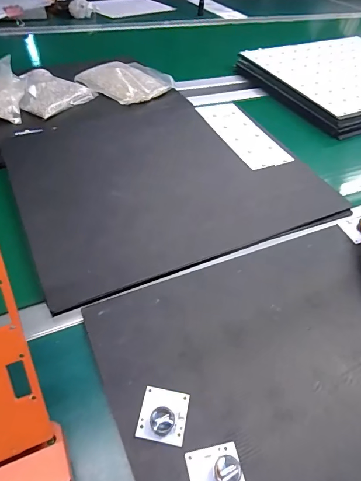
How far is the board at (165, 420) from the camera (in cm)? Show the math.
Edges: (170, 390), (158, 442)
Real size ≈ 5.1 cm
Size in pixels = √((170 - 158)² + (442 - 390)²) = 53 px
Focal length ≈ 350 px
Distance from the camera = focal length · real size / size in pixels = 350 · 5.1 / 53 = 33.7 cm
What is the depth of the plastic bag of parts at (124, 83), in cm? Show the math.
Edges: (74, 78), (174, 88)
Real size ≈ 22.7 cm
Size in pixels = √((174 - 74)² + (88 - 78)²) = 100 px
Distance from the camera = focal length · real size / size in pixels = 350 · 22.7 / 100 = 79.5 cm
